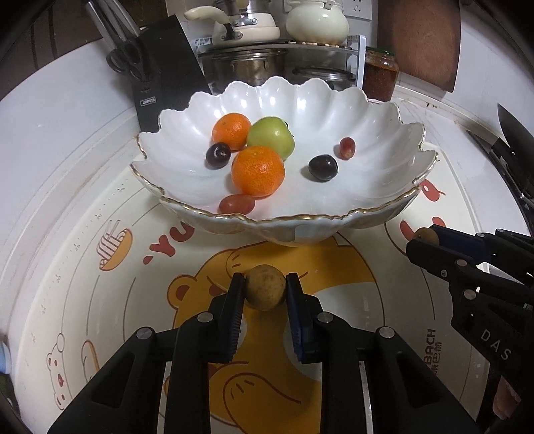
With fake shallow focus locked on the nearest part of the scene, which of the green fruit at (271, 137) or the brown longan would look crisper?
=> the brown longan
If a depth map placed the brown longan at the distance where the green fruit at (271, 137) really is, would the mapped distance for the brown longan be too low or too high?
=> too high
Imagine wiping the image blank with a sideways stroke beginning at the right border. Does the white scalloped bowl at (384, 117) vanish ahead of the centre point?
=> yes
